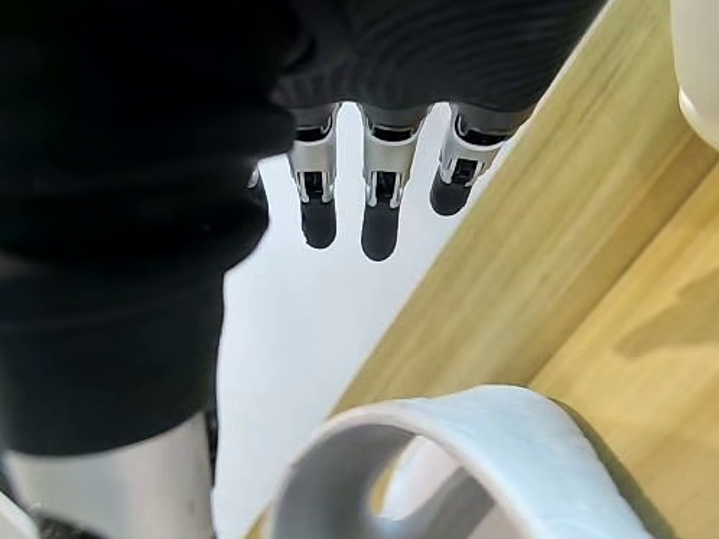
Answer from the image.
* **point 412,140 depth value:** 128 mm
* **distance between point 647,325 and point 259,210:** 142 mm
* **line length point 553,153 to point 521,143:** 15 mm
